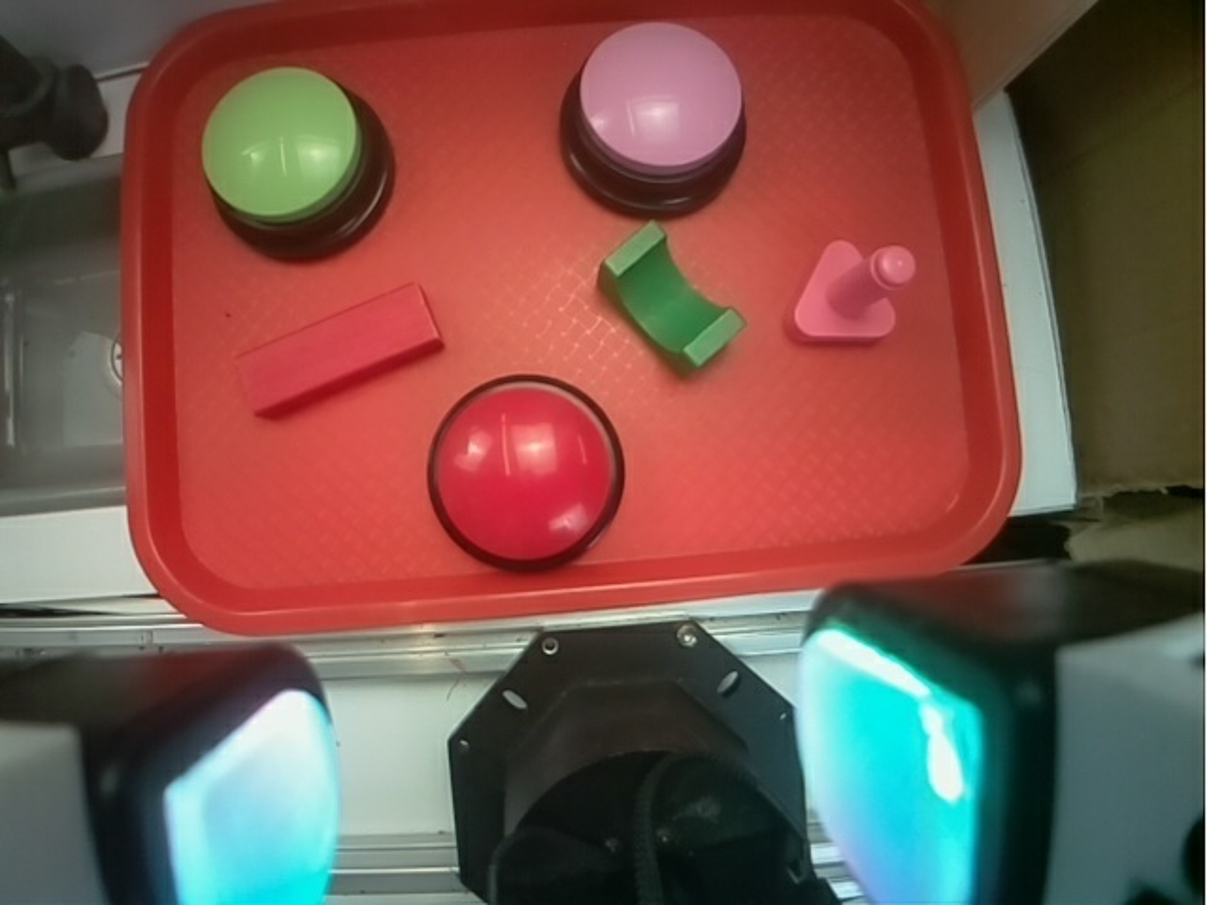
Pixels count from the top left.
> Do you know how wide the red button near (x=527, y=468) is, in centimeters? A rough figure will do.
I'd estimate 8 cm.
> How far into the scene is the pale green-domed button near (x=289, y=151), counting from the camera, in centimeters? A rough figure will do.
Estimated at 26 cm.
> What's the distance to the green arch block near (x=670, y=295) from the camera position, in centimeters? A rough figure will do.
Looks like 28 cm.
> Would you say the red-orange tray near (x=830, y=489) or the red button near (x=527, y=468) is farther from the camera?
I think the red-orange tray.
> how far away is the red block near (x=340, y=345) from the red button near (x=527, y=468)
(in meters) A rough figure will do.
Around 0.10 m.
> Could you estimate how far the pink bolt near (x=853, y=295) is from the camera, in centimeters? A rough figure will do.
It's roughly 27 cm from the lens.
